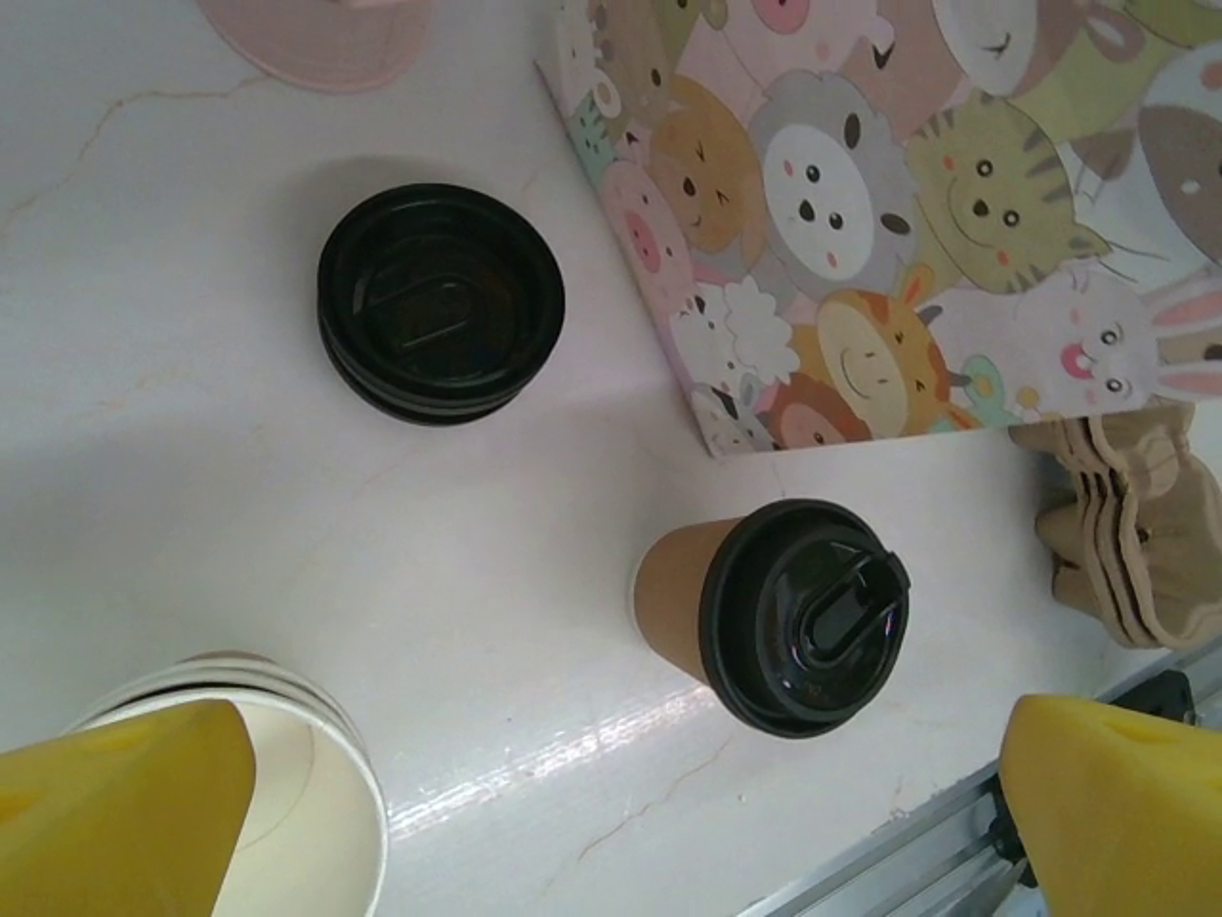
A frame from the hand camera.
Query: If objects were handed over in order from the top of the image to the bottom, which of the black lid @ (440, 285) or the cup @ (312, 849) would be handed over last?
Options: the black lid | the cup
Result: the cup
Query: After a pan to centre the cup @ (312, 849) that stops halfway, on which side of centre does the cup @ (312, 849) remain, left or right?
Options: right | left
Result: left
